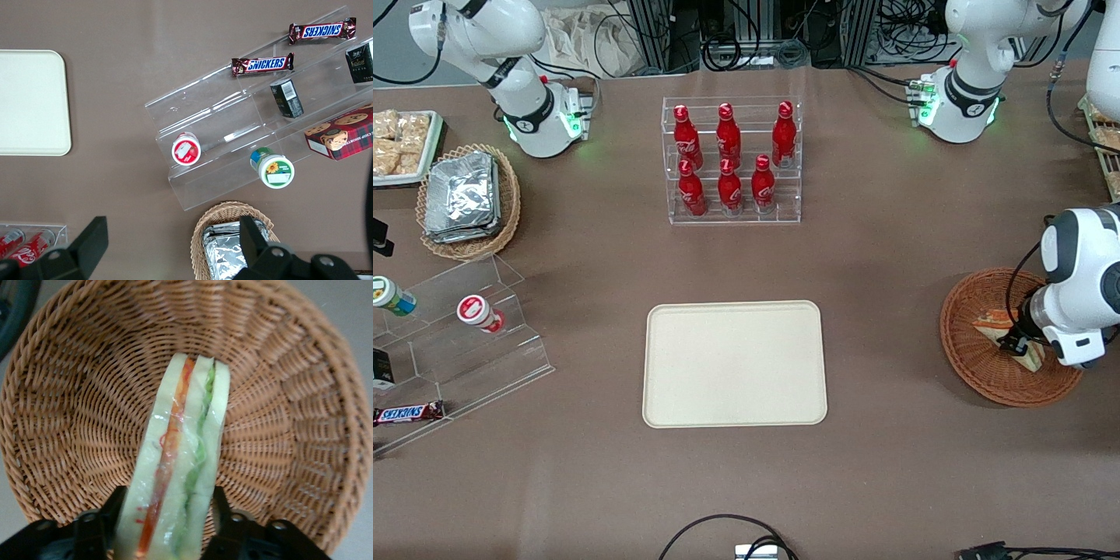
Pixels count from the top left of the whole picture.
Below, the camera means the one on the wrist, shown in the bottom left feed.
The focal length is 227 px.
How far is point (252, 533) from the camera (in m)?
0.107
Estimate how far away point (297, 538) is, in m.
0.096
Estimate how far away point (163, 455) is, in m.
0.135
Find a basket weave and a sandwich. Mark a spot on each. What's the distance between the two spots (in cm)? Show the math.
Basket weave: at (76, 426), depth ~ 22.9 cm
Sandwich: at (182, 455), depth ~ 13.6 cm
Difference in the image plane ~ 11.1 cm
Depth difference = 22.9 - 13.6 = 9.3 cm
Total distance = sqrt(difference in the image plane**2 + depth difference**2) = sqrt(11.1**2 + 9.3**2) = 14.5 cm
